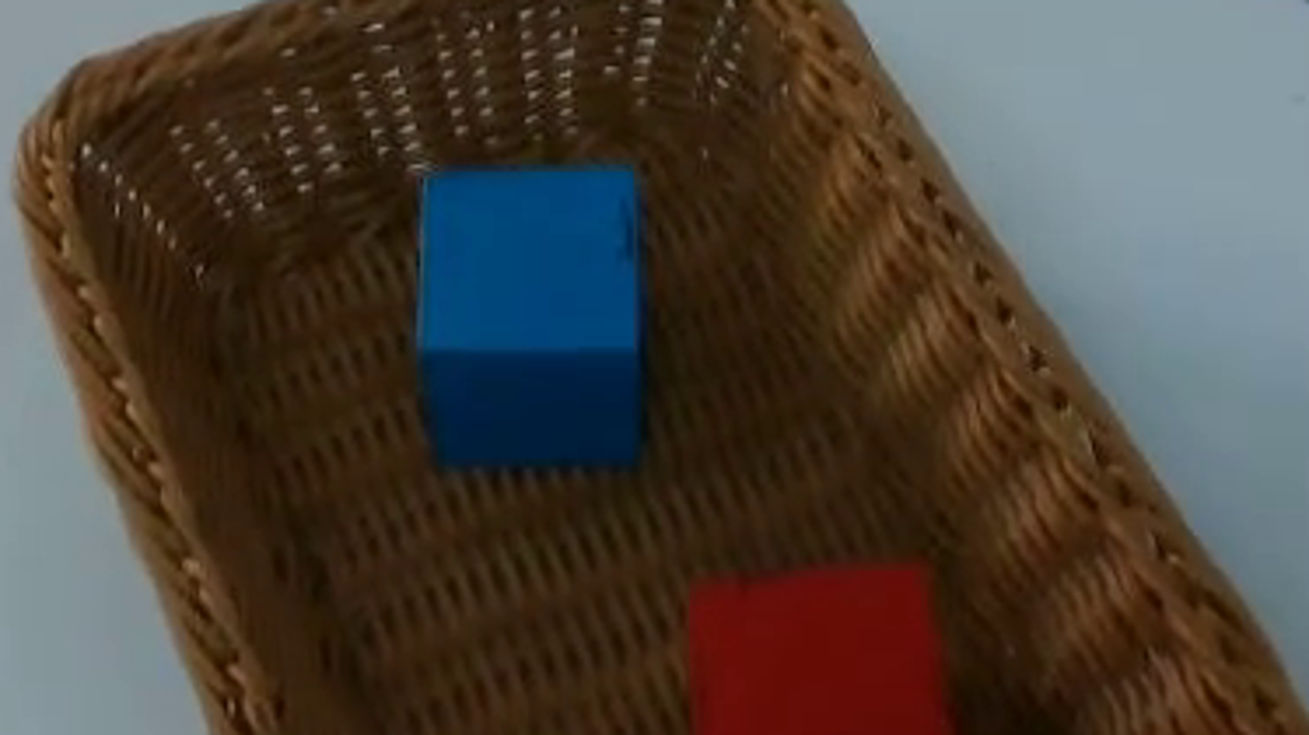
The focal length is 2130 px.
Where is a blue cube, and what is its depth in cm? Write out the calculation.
Pixel: (533, 306)
Opposite edges: (525, 169), (532, 463)
Apparent size = √((532 - 525)² + (463 - 169)²) = 294 px
Actual size ≈ 6.8 cm
Depth = focal length × actual size / apparent size = 2130 × 6.8 / 294 = 49.3 cm
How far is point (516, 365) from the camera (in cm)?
46.6
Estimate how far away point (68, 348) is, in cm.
46.4
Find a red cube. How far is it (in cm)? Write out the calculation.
Pixel: (820, 691)
Opposite edges: (696, 734), (947, 709)
Apparent size = √((947 - 696)² + (734 - 709)²) = 252 px
Actual size ≈ 4.9 cm
Depth = focal length × actual size / apparent size = 2130 × 4.9 / 252 = 41.4 cm
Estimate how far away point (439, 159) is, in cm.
53.8
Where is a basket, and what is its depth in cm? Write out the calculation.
Pixel: (432, 656)
Opposite edges: (204, 710), (1084, 375)
Apparent size = √((1084 - 204)² + (710 - 375)²) = 942 px
Actual size ≈ 19.6 cm
Depth = focal length × actual size / apparent size = 2130 × 19.6 / 942 = 44.3 cm
